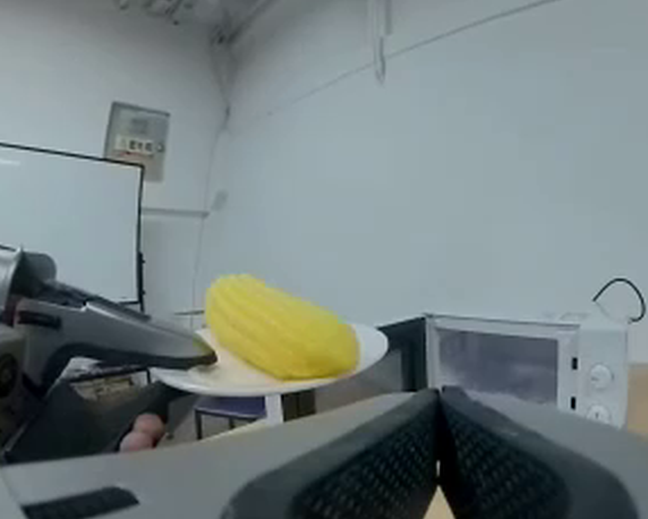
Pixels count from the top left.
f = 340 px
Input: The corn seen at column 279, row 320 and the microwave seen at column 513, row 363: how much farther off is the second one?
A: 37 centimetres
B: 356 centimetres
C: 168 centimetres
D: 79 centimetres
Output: A
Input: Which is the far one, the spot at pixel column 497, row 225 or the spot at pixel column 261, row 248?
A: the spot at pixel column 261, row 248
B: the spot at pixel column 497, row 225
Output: A
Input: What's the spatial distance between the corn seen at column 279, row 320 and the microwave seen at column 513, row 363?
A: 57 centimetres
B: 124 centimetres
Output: A
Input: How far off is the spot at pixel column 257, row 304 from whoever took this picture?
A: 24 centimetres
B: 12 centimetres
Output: A
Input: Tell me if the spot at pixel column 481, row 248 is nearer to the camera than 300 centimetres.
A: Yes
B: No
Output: A
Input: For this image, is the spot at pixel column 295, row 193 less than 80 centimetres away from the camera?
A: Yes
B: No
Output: B
